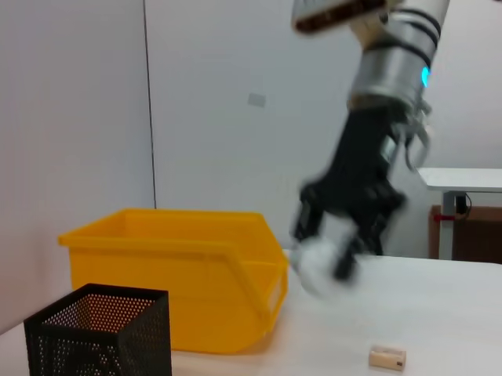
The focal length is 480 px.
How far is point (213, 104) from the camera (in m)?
0.86
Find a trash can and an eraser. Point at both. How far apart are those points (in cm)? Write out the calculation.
Trash can: at (181, 267), depth ≈ 46.8 cm
Eraser: at (388, 358), depth ≈ 45.1 cm
Gap in the image plane ≈ 21.3 cm
Depth gap = 46.8 − 45.1 = 1.7 cm
Total distance = √(gap in the image plane² + depth gap²) = √(21.3² + 1.7²) = 21.4 cm
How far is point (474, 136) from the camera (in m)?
2.44
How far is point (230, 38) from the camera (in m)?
0.83
